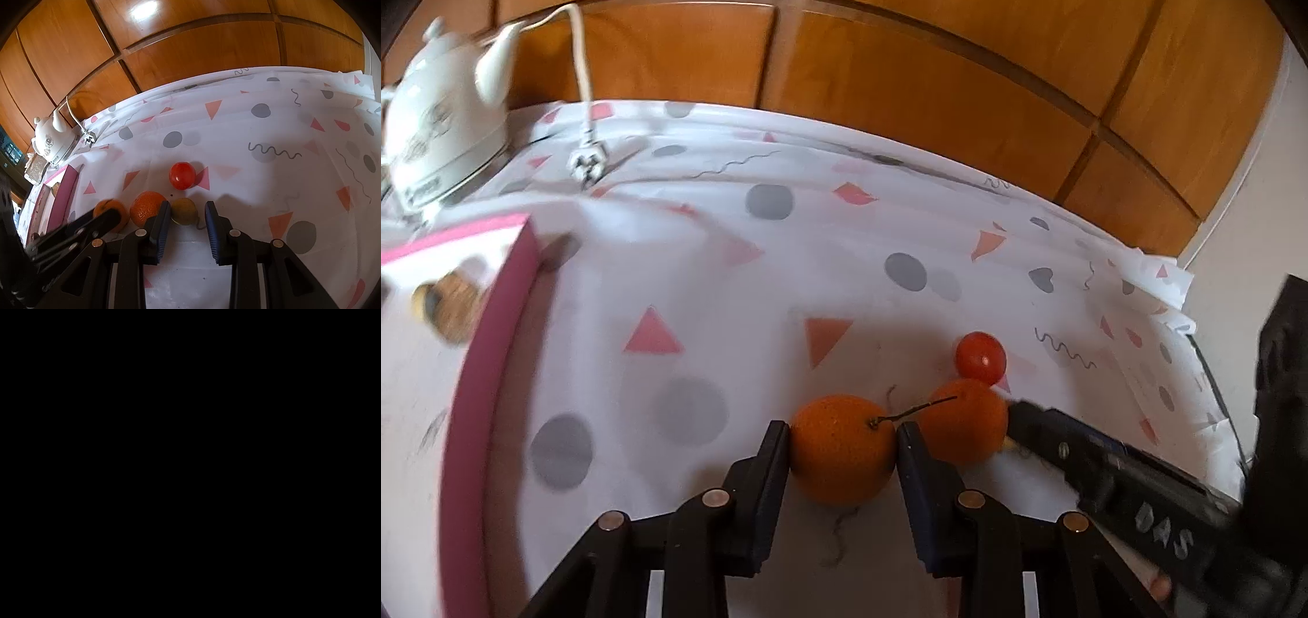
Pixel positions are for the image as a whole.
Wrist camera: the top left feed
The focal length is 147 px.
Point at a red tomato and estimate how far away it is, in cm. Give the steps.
Location: (182, 175)
Edge pixels: (168, 175), (196, 175)
Apparent span = 196 - 168 = 28 px
Real span ~ 2.8 cm
Depth = focal length * real span / apparent span = 147 * 2.8 / 28 = 14.7 cm
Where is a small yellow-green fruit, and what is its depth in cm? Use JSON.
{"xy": [183, 211], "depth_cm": 11.9}
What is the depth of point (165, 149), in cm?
20.7
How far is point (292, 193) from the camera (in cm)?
11.2
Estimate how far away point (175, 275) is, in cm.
10.0
